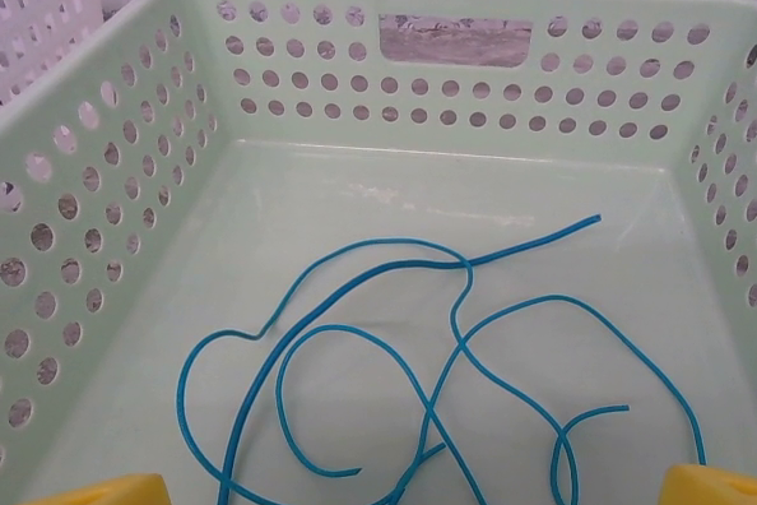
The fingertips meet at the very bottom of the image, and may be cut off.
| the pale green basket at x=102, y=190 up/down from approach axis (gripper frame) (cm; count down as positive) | -3.4 |
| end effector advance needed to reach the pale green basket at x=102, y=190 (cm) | 10.8 |
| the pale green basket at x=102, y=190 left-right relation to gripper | left |
